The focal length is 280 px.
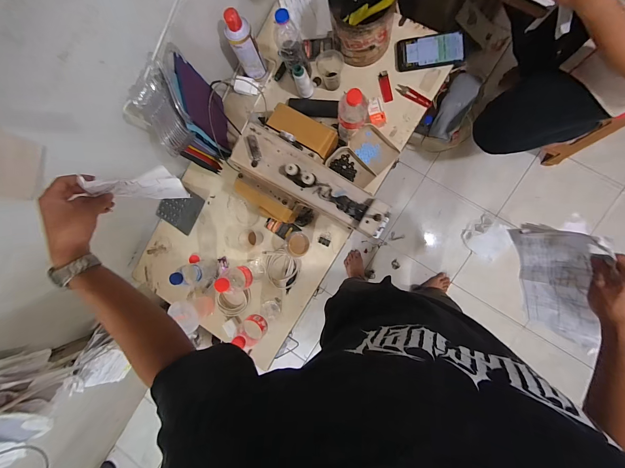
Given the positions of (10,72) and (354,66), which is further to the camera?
(354,66)

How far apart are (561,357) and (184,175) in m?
1.612

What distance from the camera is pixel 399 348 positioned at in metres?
0.290

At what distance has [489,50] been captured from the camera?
1.397 metres

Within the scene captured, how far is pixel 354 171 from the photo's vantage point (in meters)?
0.703

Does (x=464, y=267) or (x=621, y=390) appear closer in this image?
(x=621, y=390)

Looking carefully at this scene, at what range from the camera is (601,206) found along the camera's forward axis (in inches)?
53.88

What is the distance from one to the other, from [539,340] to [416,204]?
0.804 meters

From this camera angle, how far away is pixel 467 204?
141.3 centimetres

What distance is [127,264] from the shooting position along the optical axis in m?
0.883

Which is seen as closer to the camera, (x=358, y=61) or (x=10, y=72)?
(x=10, y=72)

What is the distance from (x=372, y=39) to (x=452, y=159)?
0.927m

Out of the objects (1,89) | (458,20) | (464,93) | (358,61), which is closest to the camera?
(1,89)

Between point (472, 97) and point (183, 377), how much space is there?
1.350 metres

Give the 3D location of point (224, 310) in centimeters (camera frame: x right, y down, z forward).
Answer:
(-26.2, 22.7, 82.1)

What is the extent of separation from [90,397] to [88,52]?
1.486 meters

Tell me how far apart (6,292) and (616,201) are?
90.21 inches

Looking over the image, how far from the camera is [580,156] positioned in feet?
4.245

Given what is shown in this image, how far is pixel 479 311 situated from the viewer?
4.484 feet

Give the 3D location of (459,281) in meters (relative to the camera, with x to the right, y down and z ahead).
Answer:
(0.749, 0.244, 1.418)

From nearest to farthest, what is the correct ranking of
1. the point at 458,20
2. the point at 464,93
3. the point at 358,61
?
the point at 358,61, the point at 464,93, the point at 458,20

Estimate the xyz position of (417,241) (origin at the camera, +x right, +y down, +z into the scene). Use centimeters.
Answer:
(56.3, 4.1, 148.1)

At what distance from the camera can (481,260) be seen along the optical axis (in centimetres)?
137.7
